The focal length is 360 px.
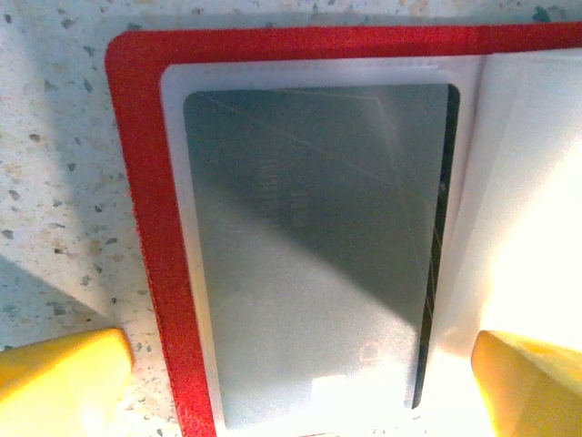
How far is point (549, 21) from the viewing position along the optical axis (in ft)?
0.250

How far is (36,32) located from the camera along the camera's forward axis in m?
0.066

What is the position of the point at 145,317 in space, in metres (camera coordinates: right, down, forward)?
(-0.037, 0.025, 0.089)

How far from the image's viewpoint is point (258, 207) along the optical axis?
0.256 ft

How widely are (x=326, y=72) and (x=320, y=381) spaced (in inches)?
3.07

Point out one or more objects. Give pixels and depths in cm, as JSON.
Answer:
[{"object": "dark card", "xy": [309, 246], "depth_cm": 8.3}]

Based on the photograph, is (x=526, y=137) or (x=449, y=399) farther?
(x=449, y=399)

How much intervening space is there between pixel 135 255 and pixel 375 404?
0.256 feet

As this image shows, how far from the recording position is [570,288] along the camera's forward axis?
94mm

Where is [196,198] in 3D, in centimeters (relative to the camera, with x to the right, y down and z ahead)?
(-2.0, -0.4, 7.6)

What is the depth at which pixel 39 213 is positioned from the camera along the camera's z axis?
7.8 centimetres

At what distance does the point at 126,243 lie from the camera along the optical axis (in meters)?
0.082

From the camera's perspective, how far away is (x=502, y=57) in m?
0.073

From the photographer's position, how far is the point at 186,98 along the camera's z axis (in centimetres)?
6.8

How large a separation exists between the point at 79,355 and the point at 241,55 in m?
0.072

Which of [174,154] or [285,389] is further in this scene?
[285,389]

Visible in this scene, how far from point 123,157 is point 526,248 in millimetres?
97
